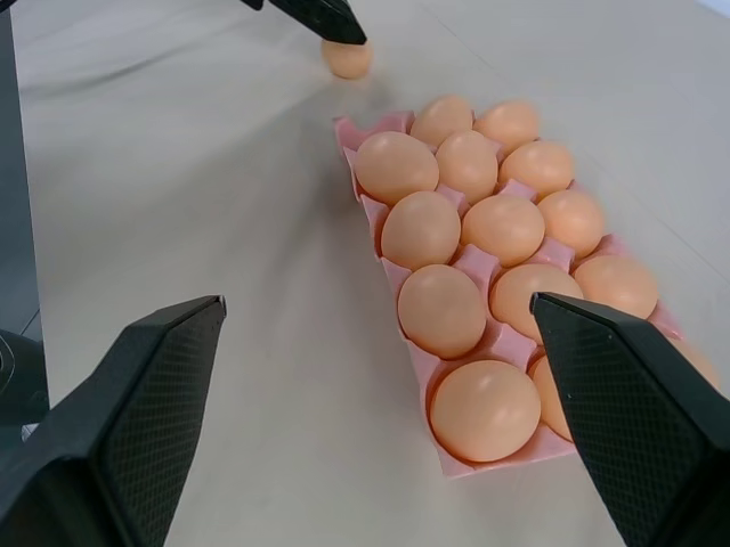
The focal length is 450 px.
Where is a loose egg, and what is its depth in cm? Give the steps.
Pixel: (346, 58)
Endpoints: (324, 59), (371, 60)
Apparent size = √((371 - 324)² + (60 - 59)²) = 47 px
True size ≈ 4.0 cm
Depth = focal length · true size / apparent size = 450 · 4.0 / 47 = 38.3 cm
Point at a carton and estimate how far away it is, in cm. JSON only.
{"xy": [445, 456], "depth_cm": 17.5}
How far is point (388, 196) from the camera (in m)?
0.249
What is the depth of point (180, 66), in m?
0.376
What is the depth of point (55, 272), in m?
0.244
